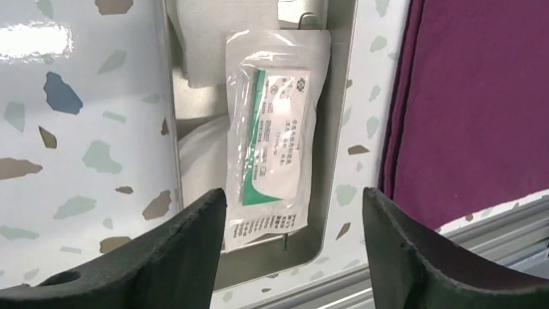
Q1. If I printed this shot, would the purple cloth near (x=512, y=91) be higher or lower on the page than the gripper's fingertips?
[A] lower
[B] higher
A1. [B] higher

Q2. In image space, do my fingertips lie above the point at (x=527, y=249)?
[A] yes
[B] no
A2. [A] yes

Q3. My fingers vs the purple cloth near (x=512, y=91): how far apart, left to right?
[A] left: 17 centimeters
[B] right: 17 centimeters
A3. [B] right: 17 centimeters

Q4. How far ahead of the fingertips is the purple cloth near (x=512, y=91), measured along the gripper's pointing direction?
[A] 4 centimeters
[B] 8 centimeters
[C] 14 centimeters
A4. [C] 14 centimeters

